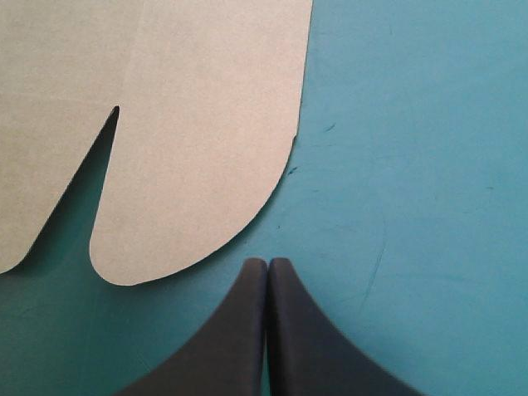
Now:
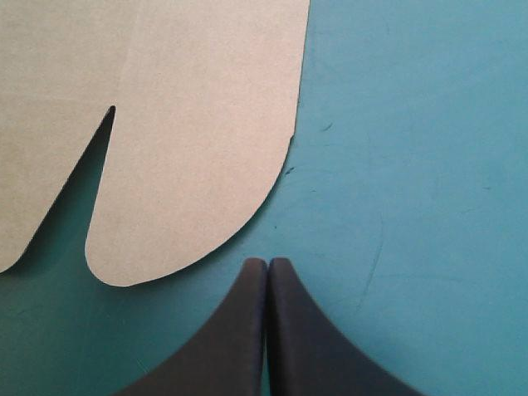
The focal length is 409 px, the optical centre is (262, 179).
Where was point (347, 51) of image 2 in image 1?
[350, 51]
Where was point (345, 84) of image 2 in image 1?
[348, 84]
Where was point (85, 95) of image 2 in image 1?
[89, 95]
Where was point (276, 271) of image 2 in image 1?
on the gripper
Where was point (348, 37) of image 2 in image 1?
[351, 38]
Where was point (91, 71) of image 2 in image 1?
[95, 72]
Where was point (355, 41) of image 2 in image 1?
[358, 41]
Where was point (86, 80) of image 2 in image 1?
[91, 81]
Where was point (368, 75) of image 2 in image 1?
[370, 76]
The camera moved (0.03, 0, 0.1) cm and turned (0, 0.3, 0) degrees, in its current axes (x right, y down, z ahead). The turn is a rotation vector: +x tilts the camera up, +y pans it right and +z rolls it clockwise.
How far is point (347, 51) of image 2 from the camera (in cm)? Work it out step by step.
In image 1: (350, 51)
Lens distortion: small
Corrected for the turn = (350, 51) rotated by (0, -0.3, 0) degrees = (348, 51)
Shift in x = 348 - 347 = 1 px, too small to triangulate
Depth ~ 20.6 cm
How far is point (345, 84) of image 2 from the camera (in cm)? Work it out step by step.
In image 1: (348, 84)
Lens distortion: small
Corrected for the turn = (348, 84) rotated by (0, -0.3, 0) degrees = (346, 84)
Shift in x = 346 - 345 = 1 px, too small to triangulate
Depth ~ 20.1 cm
